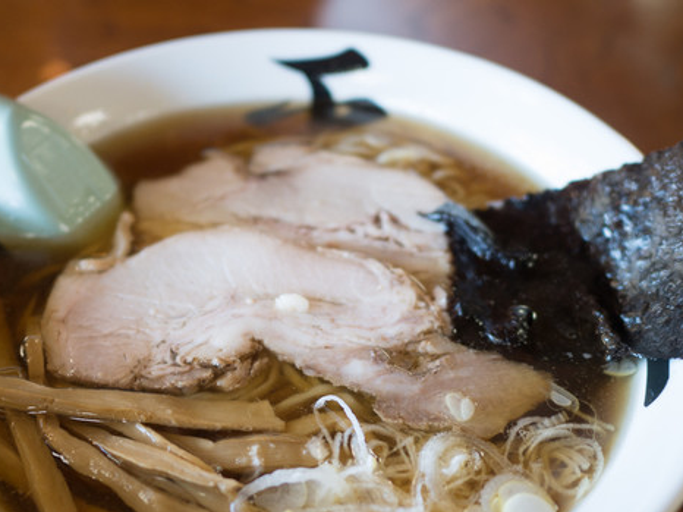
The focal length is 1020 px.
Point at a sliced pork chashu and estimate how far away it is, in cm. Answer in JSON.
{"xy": [285, 316], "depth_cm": 27.5}
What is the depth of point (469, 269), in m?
0.287
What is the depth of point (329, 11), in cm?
40.7
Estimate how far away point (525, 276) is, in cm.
28.2
